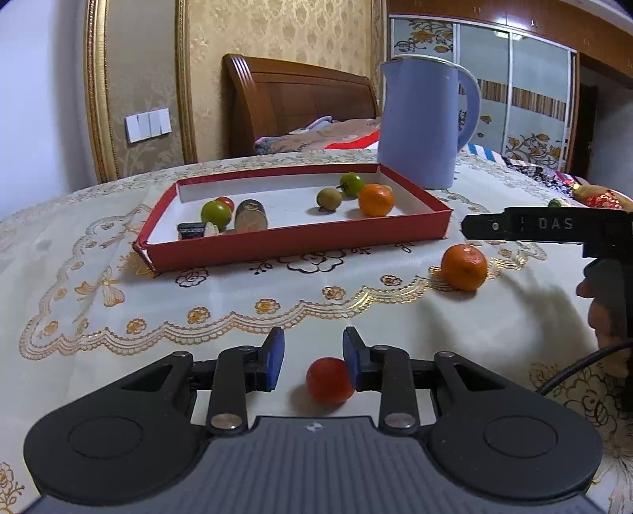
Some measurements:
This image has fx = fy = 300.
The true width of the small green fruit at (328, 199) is 0.030 metres.
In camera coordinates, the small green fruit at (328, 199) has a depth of 0.356 metres.
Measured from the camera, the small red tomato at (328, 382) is 0.136 metres away.
